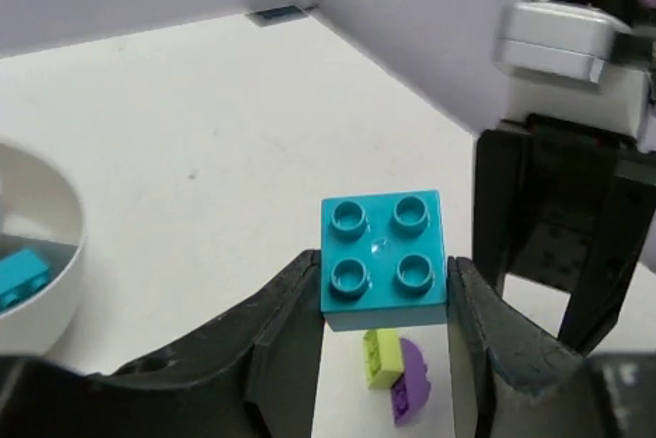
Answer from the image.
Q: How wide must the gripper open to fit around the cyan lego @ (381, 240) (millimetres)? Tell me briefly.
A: The breadth of the cyan lego @ (381, 240) is about 31 millimetres.
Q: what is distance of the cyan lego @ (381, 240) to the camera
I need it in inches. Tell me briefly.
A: The estimated depth of the cyan lego @ (381, 240) from the camera is 5.5 inches.
